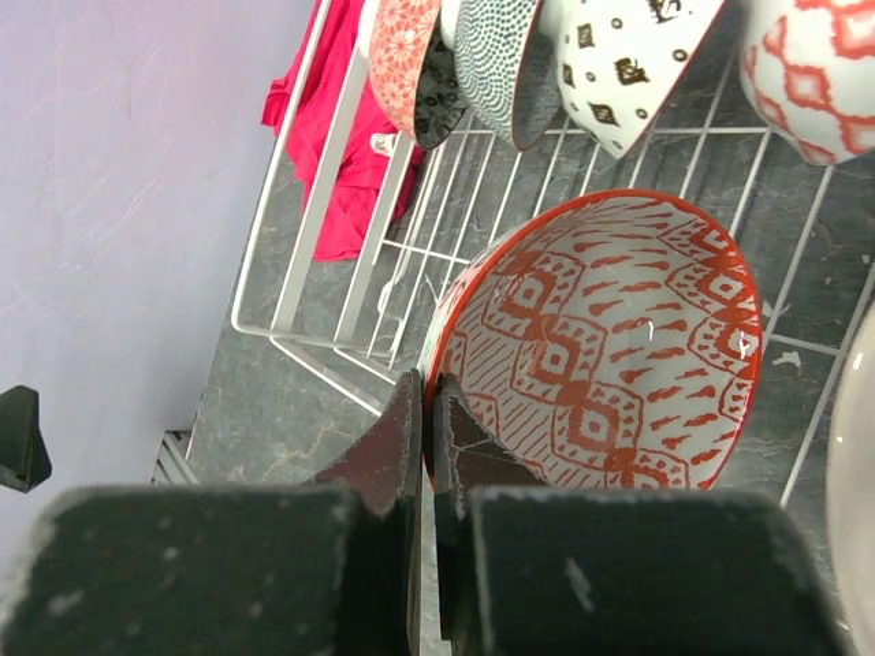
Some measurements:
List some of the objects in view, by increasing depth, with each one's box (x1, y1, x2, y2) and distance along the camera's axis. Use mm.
1. white plate: [827, 312, 875, 655], 161 mm
2. teal patterned bowl: [455, 0, 562, 150], 223 mm
3. white dish rack: [231, 0, 875, 504], 419 mm
4. pink cloth: [261, 0, 424, 260], 476 mm

